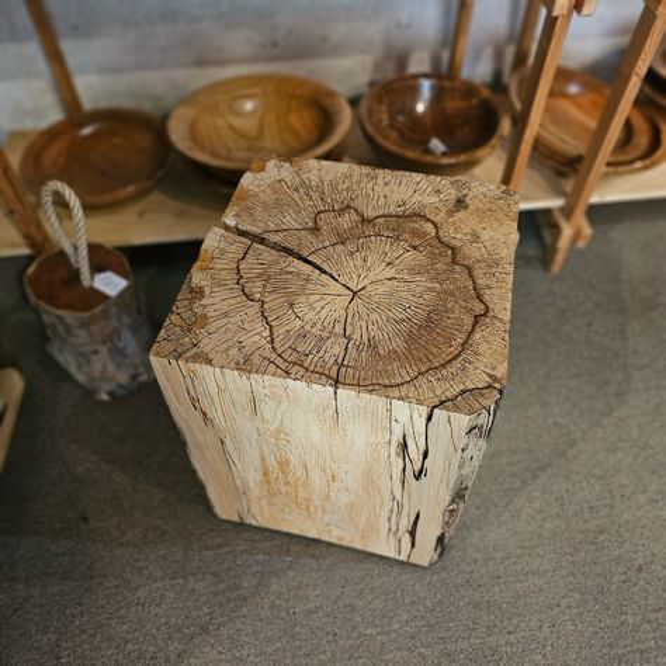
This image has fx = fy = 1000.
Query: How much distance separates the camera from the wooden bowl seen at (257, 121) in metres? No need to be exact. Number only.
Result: 1.7
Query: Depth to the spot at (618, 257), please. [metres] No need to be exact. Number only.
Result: 1.8
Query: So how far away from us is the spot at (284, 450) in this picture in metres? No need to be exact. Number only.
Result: 1.2
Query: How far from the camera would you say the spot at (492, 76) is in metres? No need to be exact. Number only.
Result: 1.9
